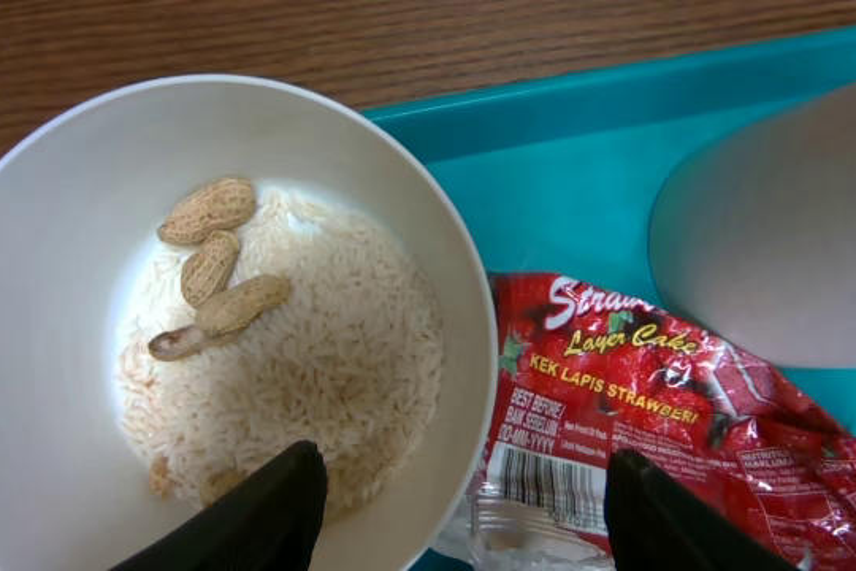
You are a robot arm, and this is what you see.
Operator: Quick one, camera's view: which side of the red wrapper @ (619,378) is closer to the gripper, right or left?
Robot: left
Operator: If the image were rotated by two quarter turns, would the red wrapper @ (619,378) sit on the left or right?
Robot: left
